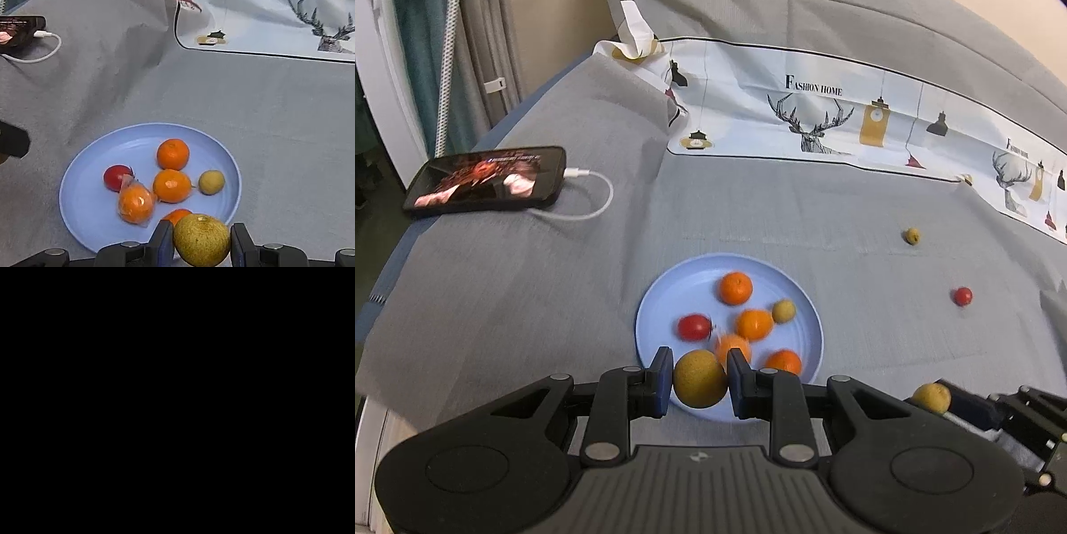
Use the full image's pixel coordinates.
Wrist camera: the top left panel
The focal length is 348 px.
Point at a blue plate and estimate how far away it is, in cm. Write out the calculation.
Position in the image: (95, 172)
Edge pixels: (58, 201), (236, 162)
Size in the image = √((236 - 58)² + (201 - 162)²) = 182 px
Physical size ≈ 20.3 cm
Distance from the camera = focal length · physical size / size in the image = 348 · 20.3 / 182 = 38.8 cm
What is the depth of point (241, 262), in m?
0.105
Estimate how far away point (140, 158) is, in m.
0.423
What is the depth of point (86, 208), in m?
0.365
